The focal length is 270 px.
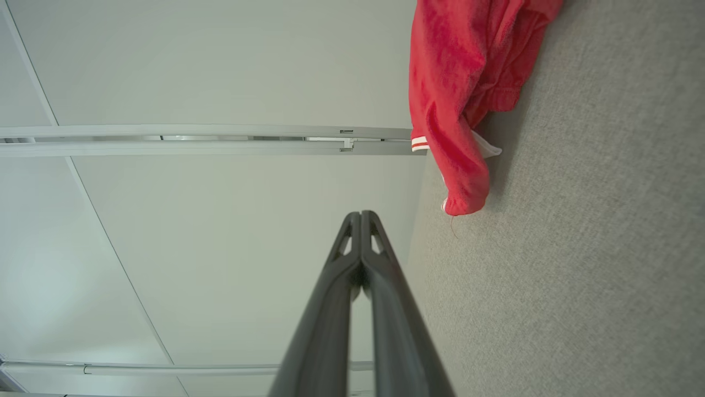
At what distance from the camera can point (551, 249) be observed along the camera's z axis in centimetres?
15.9

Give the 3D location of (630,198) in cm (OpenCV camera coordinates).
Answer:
(12.6, 0.1, 11.8)

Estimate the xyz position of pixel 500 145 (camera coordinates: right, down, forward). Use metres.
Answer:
(0.114, -0.039, 0.208)

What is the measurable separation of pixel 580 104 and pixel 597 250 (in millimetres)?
77

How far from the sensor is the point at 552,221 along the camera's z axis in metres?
0.159

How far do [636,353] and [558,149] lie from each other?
0.108 metres

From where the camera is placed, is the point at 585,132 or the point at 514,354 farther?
the point at 514,354

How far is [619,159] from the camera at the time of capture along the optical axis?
0.123 m

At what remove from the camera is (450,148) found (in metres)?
0.202

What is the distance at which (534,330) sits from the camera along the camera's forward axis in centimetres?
17.2

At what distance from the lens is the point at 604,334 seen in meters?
0.130

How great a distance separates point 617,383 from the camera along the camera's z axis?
0.123 meters

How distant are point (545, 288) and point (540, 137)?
94 millimetres

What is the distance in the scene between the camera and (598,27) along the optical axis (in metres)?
0.129

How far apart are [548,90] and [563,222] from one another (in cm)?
8.0

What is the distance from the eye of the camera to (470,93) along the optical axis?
172mm

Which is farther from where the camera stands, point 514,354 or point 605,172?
point 514,354

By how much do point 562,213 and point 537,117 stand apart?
0.208ft

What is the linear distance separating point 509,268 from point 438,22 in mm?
176

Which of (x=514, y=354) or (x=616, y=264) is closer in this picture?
(x=616, y=264)

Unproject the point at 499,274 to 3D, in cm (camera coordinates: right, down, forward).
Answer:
(11.3, 6.0, 20.6)
